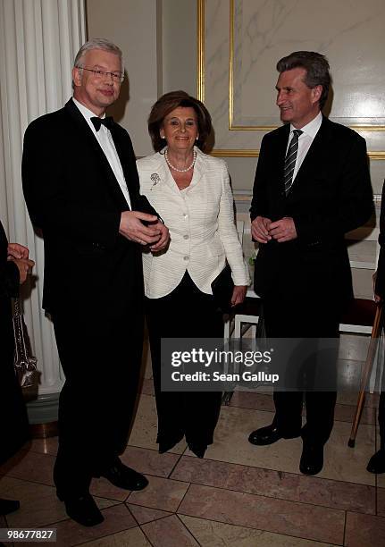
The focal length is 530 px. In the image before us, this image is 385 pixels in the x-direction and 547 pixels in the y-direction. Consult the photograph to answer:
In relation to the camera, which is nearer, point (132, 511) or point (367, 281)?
point (132, 511)

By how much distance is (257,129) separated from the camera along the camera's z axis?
3.93 meters

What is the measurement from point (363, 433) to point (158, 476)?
4.16 ft

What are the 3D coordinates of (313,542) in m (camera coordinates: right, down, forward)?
(0.50, 1.11, 2.20)

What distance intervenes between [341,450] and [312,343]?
71 cm

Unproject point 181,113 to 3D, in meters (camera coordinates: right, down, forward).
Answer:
(-0.05, -0.73, 2.44)

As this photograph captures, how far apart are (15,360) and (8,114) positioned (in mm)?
1278

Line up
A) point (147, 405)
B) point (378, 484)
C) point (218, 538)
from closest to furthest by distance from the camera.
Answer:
point (218, 538) → point (378, 484) → point (147, 405)

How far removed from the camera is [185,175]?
8.33ft

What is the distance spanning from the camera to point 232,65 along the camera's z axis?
389 centimetres

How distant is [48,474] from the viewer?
2641mm

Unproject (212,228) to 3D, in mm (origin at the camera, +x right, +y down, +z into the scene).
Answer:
(96, -220, 2590)

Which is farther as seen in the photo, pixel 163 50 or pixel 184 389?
pixel 163 50

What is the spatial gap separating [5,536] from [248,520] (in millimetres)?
1024

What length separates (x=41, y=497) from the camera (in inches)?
96.7

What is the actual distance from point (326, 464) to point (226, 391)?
0.92m

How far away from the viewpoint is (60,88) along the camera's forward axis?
2676 mm

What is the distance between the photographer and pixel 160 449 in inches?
113

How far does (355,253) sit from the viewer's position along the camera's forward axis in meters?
3.84

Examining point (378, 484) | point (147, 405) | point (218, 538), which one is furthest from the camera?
point (147, 405)

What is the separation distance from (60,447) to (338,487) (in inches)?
52.7

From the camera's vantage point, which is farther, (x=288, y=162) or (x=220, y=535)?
(x=288, y=162)

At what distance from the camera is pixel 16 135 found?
2686 millimetres
